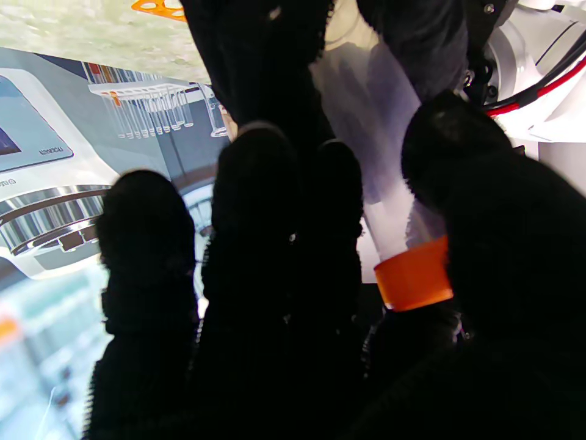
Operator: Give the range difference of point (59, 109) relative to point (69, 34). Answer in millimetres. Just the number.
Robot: 243
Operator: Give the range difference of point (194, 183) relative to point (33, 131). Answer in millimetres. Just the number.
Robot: 532
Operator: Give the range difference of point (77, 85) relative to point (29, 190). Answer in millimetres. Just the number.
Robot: 165
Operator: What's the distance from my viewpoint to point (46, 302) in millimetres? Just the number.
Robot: 589
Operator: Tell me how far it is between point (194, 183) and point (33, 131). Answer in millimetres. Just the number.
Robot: 556
